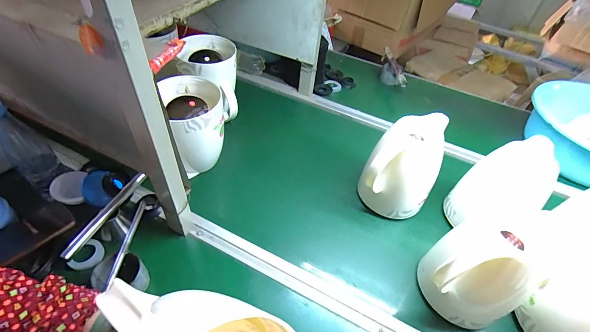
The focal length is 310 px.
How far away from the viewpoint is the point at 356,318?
547 millimetres

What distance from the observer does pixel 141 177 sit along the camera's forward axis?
0.619 metres

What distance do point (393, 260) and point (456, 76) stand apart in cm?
113.1

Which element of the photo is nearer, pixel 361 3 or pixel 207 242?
pixel 207 242

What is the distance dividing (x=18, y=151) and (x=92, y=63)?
0.279 metres

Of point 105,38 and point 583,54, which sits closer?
point 105,38

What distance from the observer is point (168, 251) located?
603mm

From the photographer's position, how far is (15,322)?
32.8cm

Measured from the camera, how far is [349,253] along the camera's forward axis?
64.3 cm

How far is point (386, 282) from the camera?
23.96 inches

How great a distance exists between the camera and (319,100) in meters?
0.972

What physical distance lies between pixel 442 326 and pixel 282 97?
2.313 ft

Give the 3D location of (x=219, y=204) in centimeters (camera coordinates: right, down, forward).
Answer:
(-17.1, 8.7, 69.7)

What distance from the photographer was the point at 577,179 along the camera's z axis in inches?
32.30

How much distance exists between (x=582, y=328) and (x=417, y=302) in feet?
0.783

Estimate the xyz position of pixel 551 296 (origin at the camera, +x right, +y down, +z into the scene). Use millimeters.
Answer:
(428, 218, 512)

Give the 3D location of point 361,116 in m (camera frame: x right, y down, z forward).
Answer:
(0.207, -0.155, 0.956)

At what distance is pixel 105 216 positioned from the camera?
556 millimetres

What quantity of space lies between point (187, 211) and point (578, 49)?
267.3 centimetres

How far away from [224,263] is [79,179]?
0.333 metres

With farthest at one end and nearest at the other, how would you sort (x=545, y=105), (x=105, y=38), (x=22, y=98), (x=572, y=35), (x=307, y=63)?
(x=572, y=35)
(x=545, y=105)
(x=307, y=63)
(x=22, y=98)
(x=105, y=38)

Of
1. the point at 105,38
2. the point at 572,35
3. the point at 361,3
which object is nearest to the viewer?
the point at 105,38
